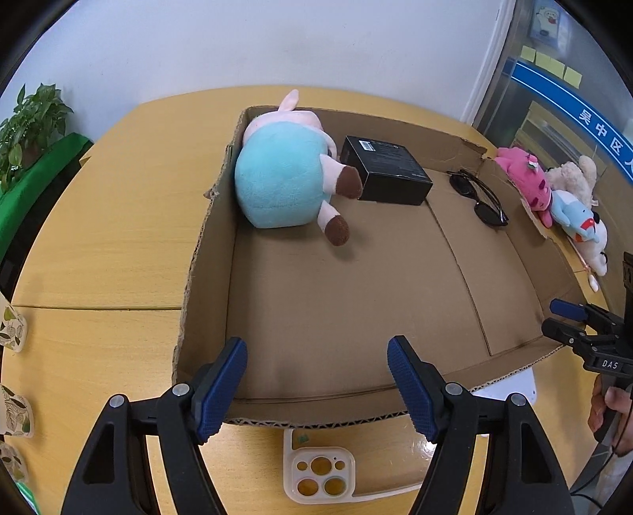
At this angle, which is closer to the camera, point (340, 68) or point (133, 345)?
point (133, 345)

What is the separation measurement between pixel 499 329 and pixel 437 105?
96.8cm

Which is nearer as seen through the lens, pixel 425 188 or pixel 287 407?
pixel 287 407

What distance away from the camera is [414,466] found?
14.2cm

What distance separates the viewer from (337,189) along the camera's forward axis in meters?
0.192

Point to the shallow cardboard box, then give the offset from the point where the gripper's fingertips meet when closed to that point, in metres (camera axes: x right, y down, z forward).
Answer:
[300,313], offset (-0.013, -0.002, 0.075)

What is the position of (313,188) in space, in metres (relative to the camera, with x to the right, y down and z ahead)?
(-0.003, -0.071, 0.194)

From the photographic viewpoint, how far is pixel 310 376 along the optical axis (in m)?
0.178

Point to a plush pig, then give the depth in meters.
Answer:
(285, 170), 0.183 meters

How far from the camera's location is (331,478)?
132 millimetres

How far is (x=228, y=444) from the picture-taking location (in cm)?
14.2

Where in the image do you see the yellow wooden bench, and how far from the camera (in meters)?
(118, 221), 0.239 meters

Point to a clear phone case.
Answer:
[323,471]

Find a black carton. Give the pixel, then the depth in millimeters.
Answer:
(390, 170), 273 millimeters

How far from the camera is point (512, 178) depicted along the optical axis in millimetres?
415

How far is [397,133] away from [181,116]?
1.637ft

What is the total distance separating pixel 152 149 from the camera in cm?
34.0

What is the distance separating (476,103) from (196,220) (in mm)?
1184

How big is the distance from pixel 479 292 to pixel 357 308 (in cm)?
16.4

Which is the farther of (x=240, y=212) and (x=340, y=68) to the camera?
(x=340, y=68)

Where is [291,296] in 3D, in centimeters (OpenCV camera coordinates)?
(-2.2, 1.9, 21.3)

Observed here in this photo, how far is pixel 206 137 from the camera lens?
0.369m
